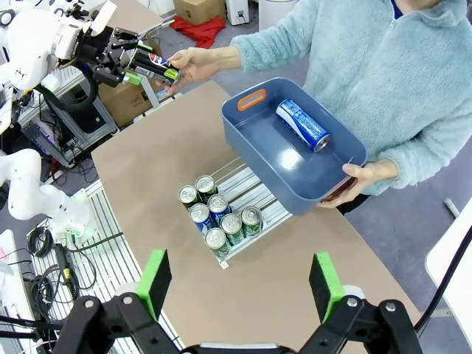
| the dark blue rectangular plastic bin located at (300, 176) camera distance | 56.2 cm |
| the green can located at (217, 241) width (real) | 5.0 cm |
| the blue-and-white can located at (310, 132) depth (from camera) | 55.5 cm |
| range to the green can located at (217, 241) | 62.4 cm |
